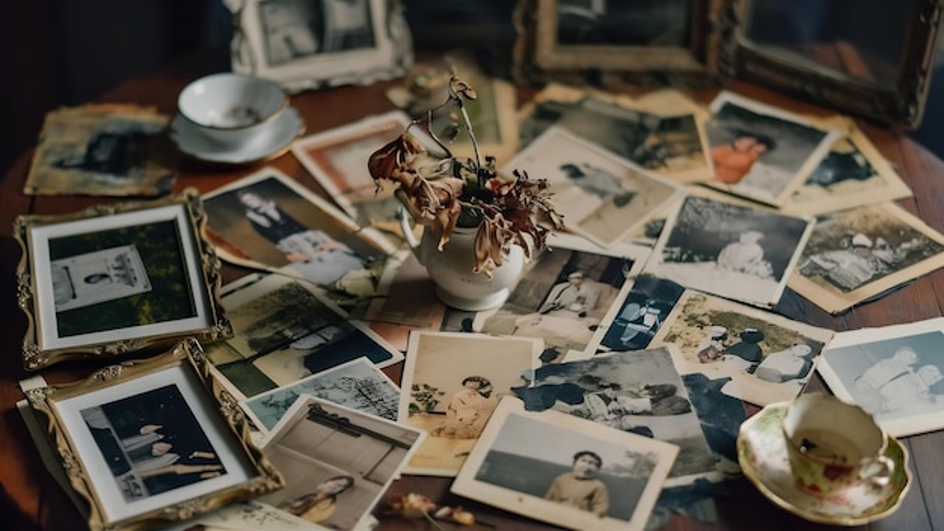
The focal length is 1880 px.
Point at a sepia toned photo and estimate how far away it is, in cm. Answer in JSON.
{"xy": [742, 347], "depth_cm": 157.4}
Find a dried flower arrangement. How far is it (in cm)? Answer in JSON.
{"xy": [465, 187], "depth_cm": 156.1}
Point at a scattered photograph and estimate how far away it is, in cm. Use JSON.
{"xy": [288, 335], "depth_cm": 159.6}
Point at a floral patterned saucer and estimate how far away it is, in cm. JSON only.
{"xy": [804, 504], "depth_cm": 142.6}
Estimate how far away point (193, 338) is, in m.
1.57
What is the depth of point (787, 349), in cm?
157.1
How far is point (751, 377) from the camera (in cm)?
154.4
